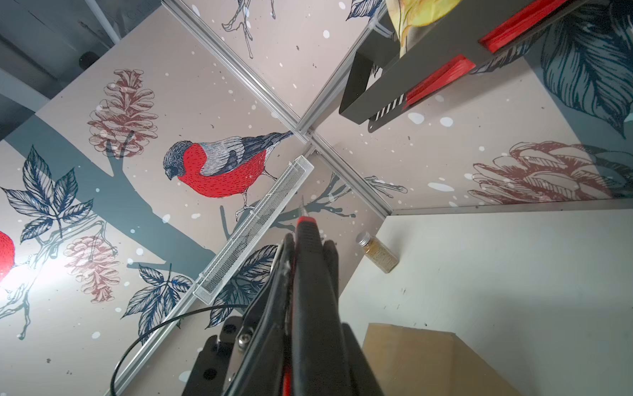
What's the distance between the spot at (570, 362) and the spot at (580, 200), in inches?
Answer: Roughly 10.4 in in a straight line.
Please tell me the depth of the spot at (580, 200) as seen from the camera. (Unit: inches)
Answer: Around 16.5 in.
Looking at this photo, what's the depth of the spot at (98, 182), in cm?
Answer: Maybe 64.0 cm.
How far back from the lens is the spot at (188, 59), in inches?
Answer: I'd estimate 28.7 in.
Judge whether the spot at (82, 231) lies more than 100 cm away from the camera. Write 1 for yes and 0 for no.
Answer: 0
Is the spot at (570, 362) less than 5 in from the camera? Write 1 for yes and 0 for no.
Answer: 0
